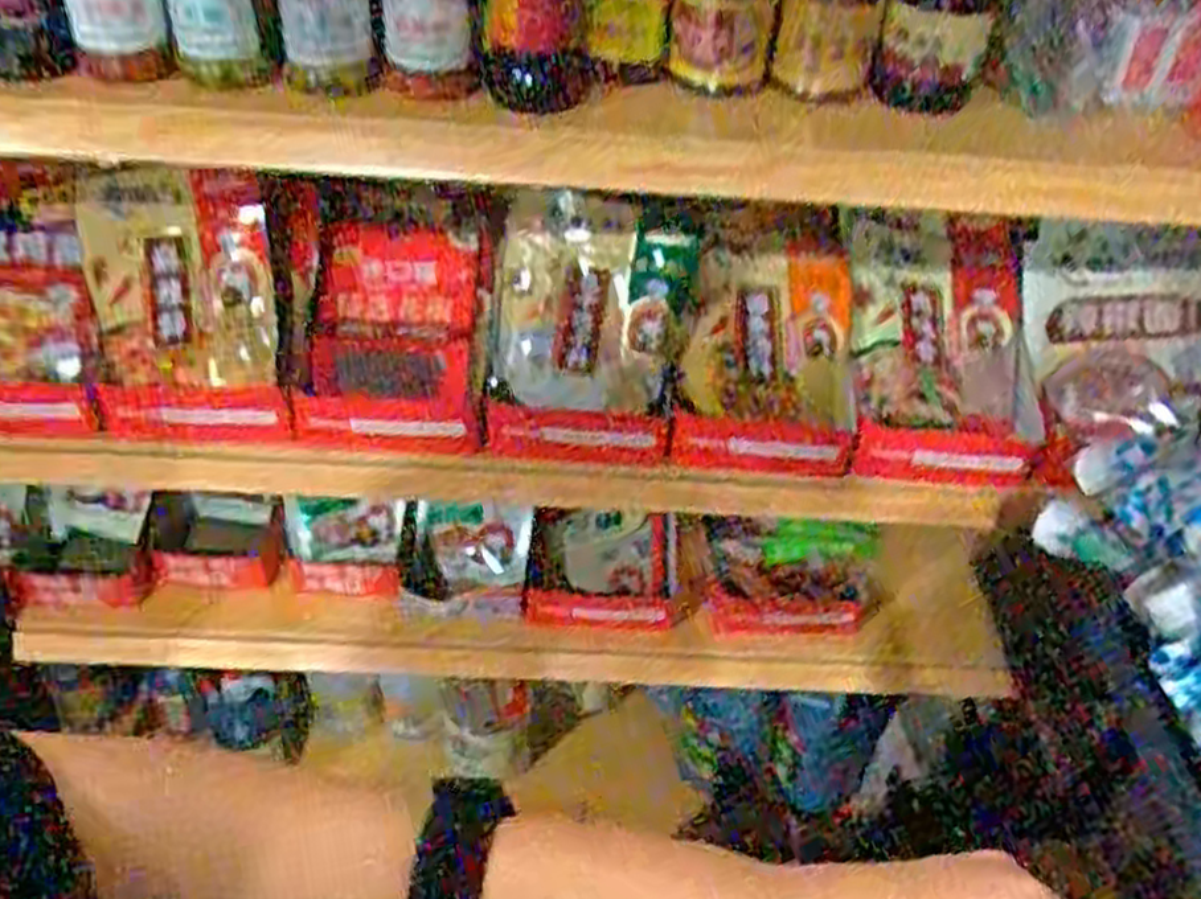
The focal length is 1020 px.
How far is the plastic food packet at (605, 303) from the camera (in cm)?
86.0
